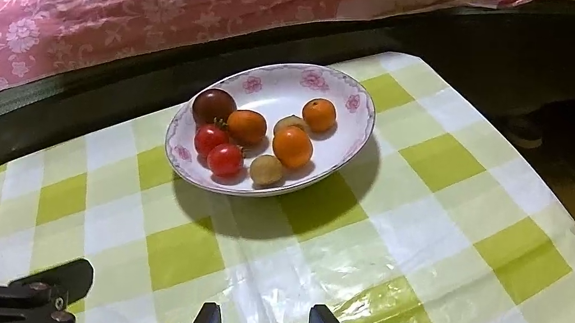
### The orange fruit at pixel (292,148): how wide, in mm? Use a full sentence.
In reality, the orange fruit at pixel (292,148) is 30 millimeters wide.

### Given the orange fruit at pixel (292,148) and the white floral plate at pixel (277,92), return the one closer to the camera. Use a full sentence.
Looking at the orange fruit at pixel (292,148) and the white floral plate at pixel (277,92), what sits nearer the lens is the orange fruit.

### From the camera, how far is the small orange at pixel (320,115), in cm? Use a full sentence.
Along the camera's viewing axis, the small orange at pixel (320,115) is 35.9 centimeters out.

